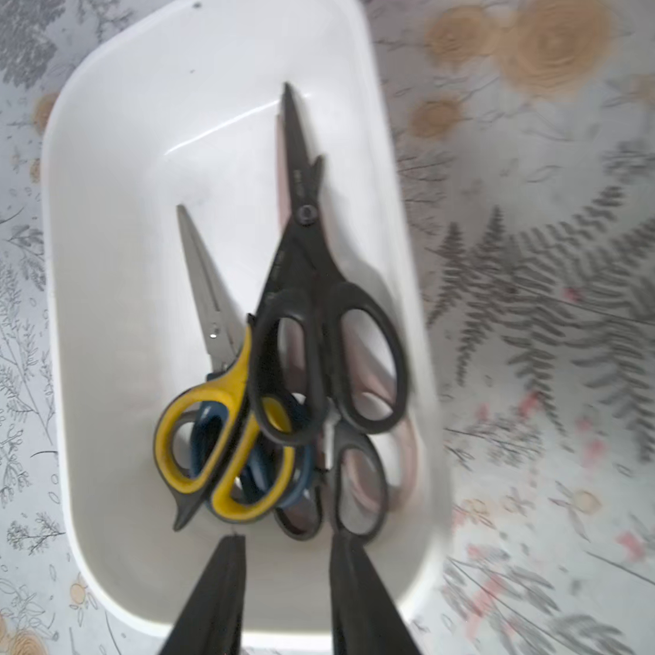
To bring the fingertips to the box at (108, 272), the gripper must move 4 inches to the left, 1 inch up and 5 inches forward.
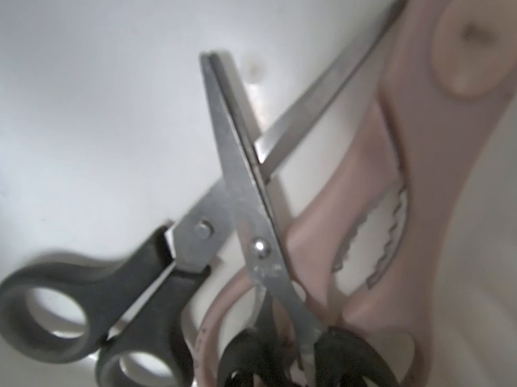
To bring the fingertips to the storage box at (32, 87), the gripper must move 3 inches to the left, 3 inches up and 1 inch forward.
